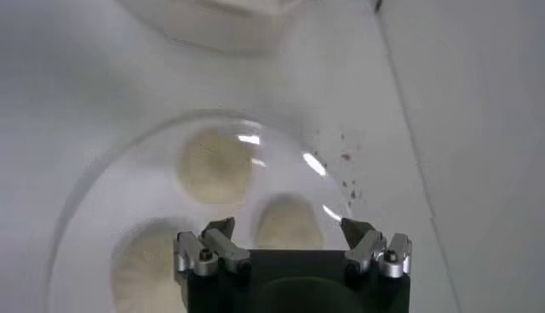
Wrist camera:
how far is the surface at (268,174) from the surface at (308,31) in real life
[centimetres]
Around 20 cm.

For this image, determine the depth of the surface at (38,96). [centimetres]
Around 27 cm.

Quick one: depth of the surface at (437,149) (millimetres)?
Around 423 mm.

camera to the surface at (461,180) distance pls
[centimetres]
Around 42 cm.

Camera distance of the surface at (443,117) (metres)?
Around 0.43 m.

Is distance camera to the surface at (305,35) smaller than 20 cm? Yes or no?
No.

